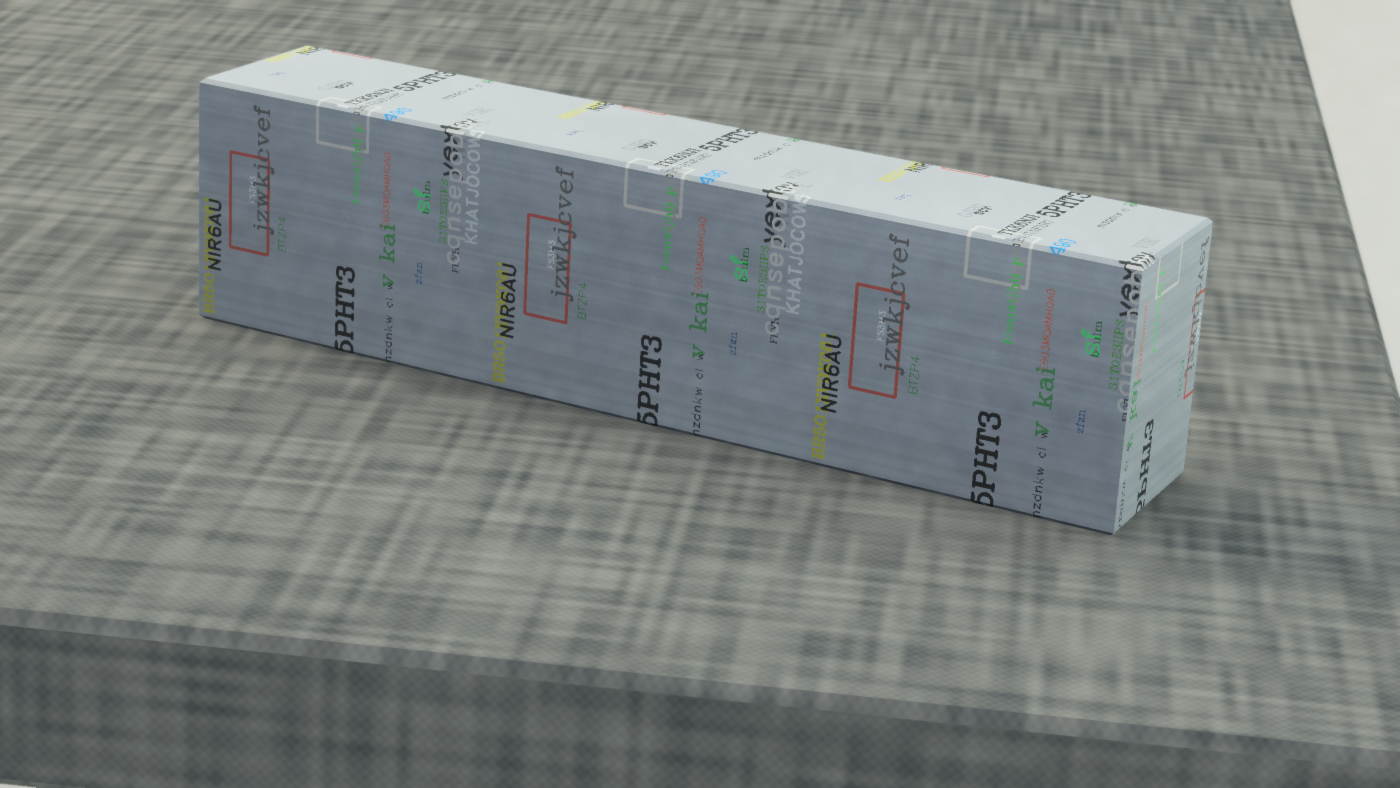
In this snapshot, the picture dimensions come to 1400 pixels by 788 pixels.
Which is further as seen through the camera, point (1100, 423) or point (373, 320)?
point (373, 320)

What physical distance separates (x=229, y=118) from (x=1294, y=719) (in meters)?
0.24

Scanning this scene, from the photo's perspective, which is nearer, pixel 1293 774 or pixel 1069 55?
pixel 1293 774

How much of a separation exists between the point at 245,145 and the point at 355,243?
29mm

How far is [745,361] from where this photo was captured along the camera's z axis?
545mm

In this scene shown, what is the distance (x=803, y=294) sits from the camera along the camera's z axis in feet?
1.76

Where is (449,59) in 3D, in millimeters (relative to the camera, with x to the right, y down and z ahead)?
(-65, -87, 806)

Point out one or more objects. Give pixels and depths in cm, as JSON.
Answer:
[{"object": "box", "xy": [710, 279], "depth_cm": 54.3}]

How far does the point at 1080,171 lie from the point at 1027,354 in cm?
22.7

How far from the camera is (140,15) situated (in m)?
0.83

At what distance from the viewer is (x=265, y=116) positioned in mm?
579

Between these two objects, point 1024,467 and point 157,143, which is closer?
point 1024,467

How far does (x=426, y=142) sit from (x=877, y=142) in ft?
0.69

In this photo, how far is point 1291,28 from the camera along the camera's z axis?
2.945 feet

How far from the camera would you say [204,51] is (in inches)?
31.46

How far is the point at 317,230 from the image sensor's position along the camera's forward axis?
0.58 meters

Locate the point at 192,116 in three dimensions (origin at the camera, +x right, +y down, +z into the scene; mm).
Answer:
(-121, -66, 739)

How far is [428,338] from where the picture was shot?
0.57 meters
